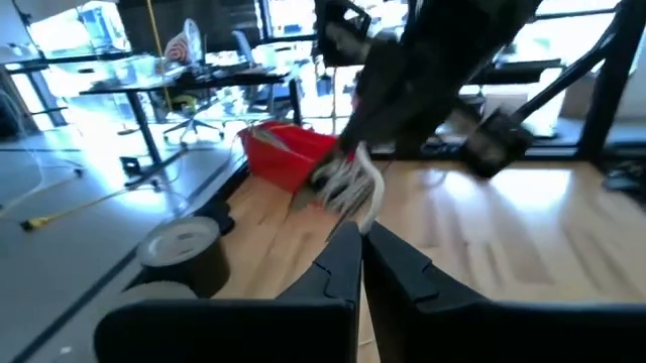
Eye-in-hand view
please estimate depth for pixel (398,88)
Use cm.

23.6 centimeters.

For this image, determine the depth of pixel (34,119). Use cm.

380.6 centimeters.

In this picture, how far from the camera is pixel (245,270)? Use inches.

19.0 inches.

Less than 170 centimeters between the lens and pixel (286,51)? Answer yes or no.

No.

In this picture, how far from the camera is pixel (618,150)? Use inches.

26.5 inches.

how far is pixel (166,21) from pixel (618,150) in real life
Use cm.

392.3 centimeters.

